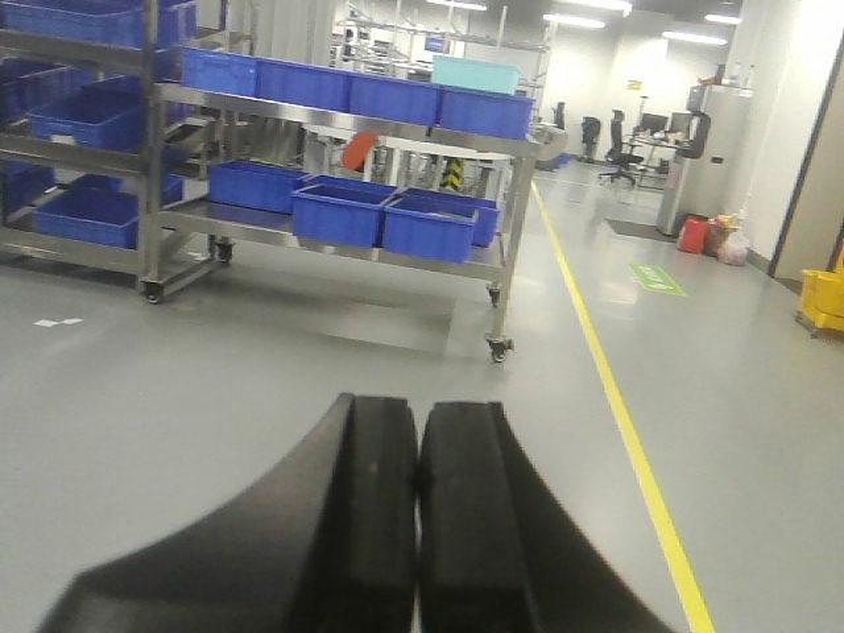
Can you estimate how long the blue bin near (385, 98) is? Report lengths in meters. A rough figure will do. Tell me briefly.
Tip to tip, the blue bin near (385, 98) measures about 0.3 meters.
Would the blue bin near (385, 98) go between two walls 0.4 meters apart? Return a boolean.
True
